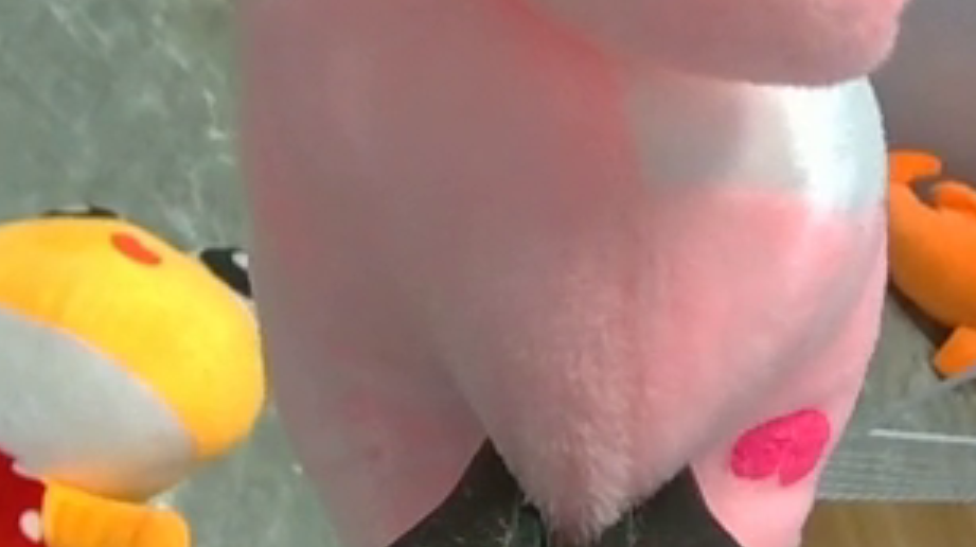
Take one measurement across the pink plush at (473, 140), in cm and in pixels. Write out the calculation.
Actual size: about 6.4 cm
Edges: (245, 133), (880, 153)
Size in the image = sqrt((880 - 245)^2 + (153 - 133)^2) = 635 px
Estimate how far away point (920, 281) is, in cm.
76.2
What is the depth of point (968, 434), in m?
0.754
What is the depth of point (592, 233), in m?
0.106
